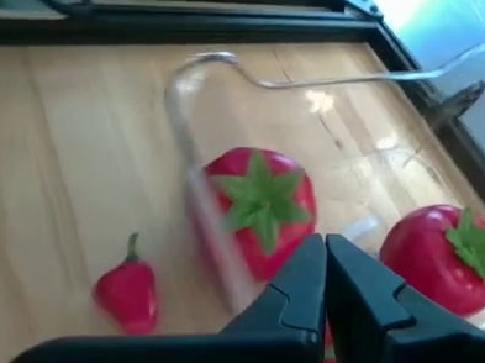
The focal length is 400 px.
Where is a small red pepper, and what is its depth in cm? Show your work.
Location: (125, 292)
Edges: (96, 288), (154, 282)
Span in the image = sqrt((154 - 96)^2 + (288 - 282)^2) = 58 px
True span ≈ 2.6 cm
Distance = focal length * true span / span in the image = 400 * 2.6 / 58 = 17.9 cm
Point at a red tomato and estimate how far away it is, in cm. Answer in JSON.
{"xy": [294, 216], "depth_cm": 19.3}
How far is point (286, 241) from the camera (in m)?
0.19
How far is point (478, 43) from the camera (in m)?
2.69
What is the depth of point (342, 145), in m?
0.32
